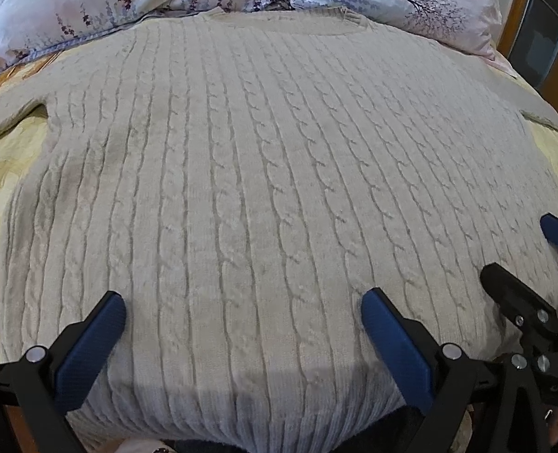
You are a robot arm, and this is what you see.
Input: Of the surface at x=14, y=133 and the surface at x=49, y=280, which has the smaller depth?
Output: The surface at x=49, y=280 is the nearer one.
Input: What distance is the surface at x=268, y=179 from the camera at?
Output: Depth: 143 mm.
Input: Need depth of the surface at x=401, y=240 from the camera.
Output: Around 131 mm.
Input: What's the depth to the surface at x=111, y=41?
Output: It's 235 mm away.
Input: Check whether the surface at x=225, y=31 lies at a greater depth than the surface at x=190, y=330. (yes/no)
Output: Yes
